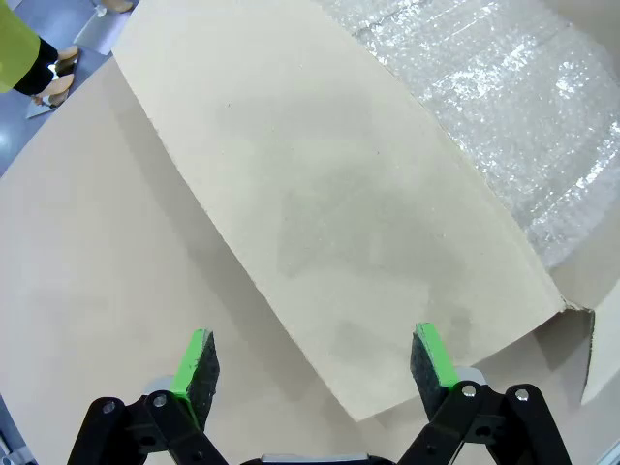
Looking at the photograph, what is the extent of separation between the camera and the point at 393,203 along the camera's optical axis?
0.505ft

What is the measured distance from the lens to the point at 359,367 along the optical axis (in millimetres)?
176

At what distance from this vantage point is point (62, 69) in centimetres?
133.5

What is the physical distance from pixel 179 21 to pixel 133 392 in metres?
0.29

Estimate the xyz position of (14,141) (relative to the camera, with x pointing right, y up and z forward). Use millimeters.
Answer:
(-1661, 540, 1418)

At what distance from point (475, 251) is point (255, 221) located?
114mm

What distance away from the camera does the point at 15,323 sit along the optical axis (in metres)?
0.27

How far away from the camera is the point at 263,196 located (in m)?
0.18

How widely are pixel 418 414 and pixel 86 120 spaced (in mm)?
382

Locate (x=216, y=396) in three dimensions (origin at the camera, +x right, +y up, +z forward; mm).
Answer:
(-70, -119, 240)

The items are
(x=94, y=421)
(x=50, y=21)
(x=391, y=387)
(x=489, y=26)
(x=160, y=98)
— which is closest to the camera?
(x=94, y=421)

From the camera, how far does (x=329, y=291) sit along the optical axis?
176mm

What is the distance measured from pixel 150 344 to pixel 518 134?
324mm

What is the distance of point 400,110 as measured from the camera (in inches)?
5.69

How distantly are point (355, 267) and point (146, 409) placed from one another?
11.2 centimetres

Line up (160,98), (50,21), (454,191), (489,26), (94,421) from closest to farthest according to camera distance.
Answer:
(94,421) → (454,191) → (160,98) → (489,26) → (50,21)

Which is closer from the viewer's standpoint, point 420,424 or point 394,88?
point 394,88

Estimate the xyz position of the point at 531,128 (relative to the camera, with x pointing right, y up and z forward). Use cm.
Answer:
(16.7, 8.3, 21.9)

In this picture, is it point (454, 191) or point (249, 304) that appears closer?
point (454, 191)

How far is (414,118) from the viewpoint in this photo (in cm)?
14.2

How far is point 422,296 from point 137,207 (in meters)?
0.23

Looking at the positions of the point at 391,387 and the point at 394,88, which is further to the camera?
the point at 391,387

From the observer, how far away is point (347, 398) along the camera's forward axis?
18.2 cm
